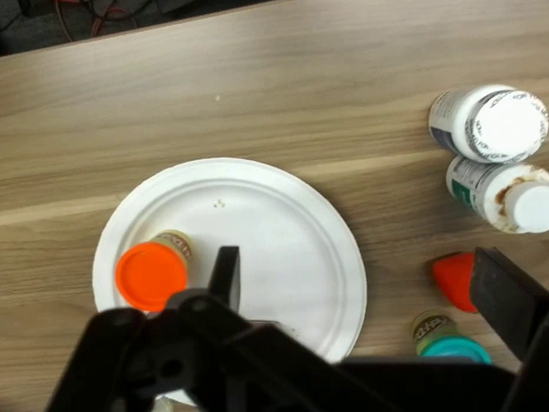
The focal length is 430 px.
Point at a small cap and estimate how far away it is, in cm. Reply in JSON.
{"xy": [534, 200], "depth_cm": 23.3}
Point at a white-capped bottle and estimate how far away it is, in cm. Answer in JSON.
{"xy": [510, 192], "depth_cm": 24.4}
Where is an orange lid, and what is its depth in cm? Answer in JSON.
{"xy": [151, 272], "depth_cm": 30.9}
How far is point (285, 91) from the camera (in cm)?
32.2
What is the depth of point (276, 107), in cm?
32.6
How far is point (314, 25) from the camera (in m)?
0.310
